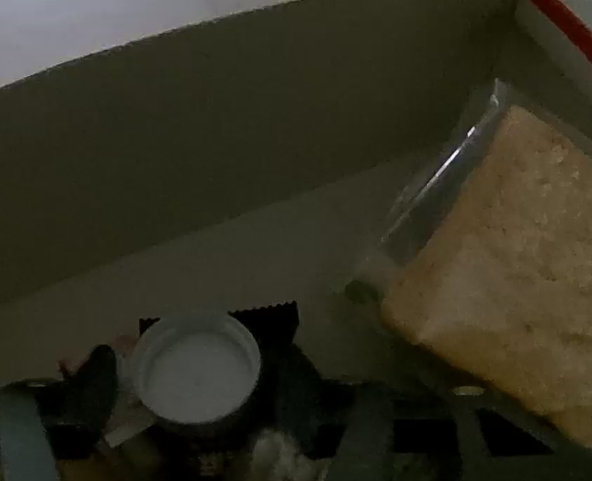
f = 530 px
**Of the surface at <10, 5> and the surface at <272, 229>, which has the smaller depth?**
The surface at <272, 229>.

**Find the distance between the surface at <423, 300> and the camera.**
13 cm.

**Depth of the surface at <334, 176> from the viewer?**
25 cm.

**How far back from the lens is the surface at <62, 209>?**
18 cm.

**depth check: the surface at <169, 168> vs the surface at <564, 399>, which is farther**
The surface at <169, 168>.

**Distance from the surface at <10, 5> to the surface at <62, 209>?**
23 cm.

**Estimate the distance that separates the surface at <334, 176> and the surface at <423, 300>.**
13 cm.

